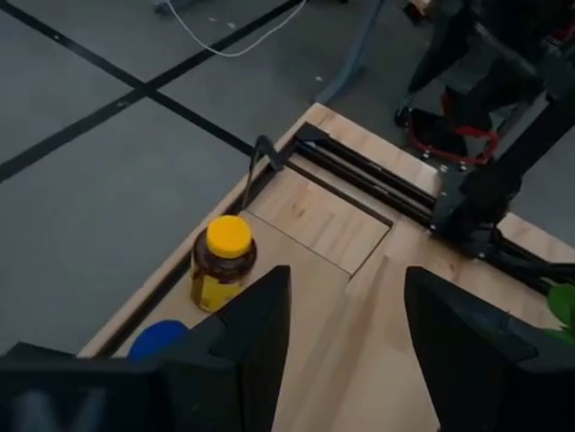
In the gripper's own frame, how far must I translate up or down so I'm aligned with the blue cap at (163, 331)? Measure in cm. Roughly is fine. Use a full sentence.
For the arm to point straight at the blue cap at (163, 331), its up/down shift in the tool frame is 17 centimetres down.
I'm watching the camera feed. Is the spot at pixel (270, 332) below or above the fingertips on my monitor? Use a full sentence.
The spot at pixel (270, 332) appears below the fingertips in the picture.
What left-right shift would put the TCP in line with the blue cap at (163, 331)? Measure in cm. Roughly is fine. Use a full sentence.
Compared with the fingertips, the blue cap at (163, 331) sits off to the side by 16 centimetres to the left.
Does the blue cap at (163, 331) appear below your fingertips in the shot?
Yes.
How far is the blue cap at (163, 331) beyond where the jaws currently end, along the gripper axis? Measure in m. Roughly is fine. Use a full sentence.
The axial distance from the jaws to the blue cap at (163, 331) is 0.22 metres.
